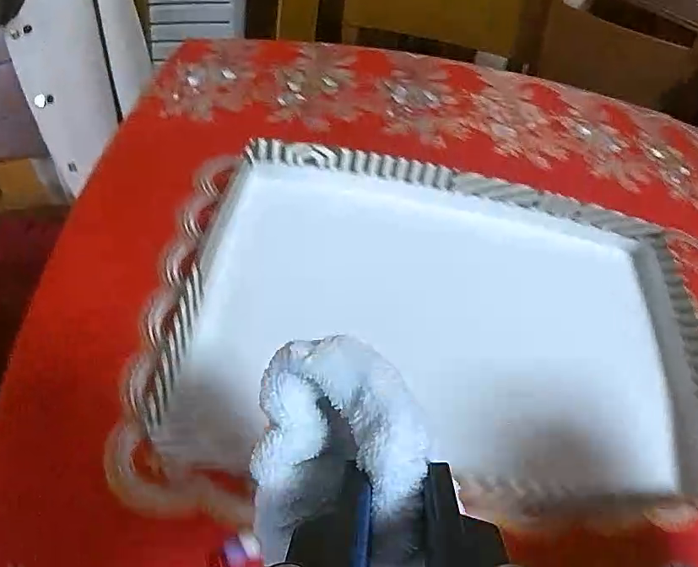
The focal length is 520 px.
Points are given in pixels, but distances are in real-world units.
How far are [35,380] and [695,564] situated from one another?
416 millimetres

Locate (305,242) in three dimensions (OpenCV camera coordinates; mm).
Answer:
(-29, -28, 348)

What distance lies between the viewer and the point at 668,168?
1.678ft

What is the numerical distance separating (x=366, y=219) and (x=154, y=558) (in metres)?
0.257

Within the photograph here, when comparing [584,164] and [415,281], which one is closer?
[415,281]

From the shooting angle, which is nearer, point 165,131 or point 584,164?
point 165,131

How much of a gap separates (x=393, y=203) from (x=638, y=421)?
22.9cm

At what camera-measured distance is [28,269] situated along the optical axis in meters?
0.707

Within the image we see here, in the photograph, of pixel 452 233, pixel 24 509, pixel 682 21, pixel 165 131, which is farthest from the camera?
pixel 682 21

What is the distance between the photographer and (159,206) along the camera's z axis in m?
0.364

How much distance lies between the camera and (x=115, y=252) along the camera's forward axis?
1.090 feet

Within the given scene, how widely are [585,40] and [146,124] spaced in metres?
0.796

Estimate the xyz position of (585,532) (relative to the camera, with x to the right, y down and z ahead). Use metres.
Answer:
(0.130, 0.136, 0.242)

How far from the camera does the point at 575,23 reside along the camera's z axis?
0.806 metres

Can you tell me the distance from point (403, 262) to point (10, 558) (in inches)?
11.79

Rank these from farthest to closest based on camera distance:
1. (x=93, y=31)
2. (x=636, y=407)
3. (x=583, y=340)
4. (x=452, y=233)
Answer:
(x=93, y=31) > (x=452, y=233) > (x=583, y=340) > (x=636, y=407)

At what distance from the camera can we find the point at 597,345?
0.324m

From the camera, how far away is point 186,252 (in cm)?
33.8

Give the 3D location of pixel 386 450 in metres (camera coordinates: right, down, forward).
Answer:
(0.007, 0.033, 0.099)

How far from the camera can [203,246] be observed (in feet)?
0.958

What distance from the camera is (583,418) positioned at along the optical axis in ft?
0.939

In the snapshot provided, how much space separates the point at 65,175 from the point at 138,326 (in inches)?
23.53

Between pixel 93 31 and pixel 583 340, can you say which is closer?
pixel 583 340
